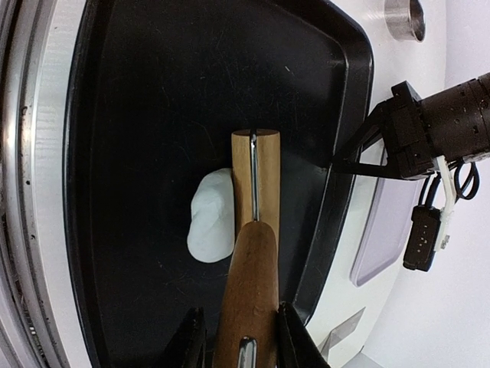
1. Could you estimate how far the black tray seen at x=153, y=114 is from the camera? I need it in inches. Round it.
The camera is 6 in from the black tray seen at x=153, y=114.
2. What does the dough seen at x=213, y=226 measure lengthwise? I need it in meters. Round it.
0.06 m end to end.
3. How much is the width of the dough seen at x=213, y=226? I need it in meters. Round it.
The dough seen at x=213, y=226: about 0.03 m.
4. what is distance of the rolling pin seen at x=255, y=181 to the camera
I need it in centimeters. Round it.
The rolling pin seen at x=255, y=181 sits about 15 cm away.
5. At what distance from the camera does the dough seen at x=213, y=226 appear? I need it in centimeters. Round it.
That's 16 cm.
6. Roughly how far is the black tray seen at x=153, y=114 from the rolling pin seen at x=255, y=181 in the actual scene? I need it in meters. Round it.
roughly 0.07 m
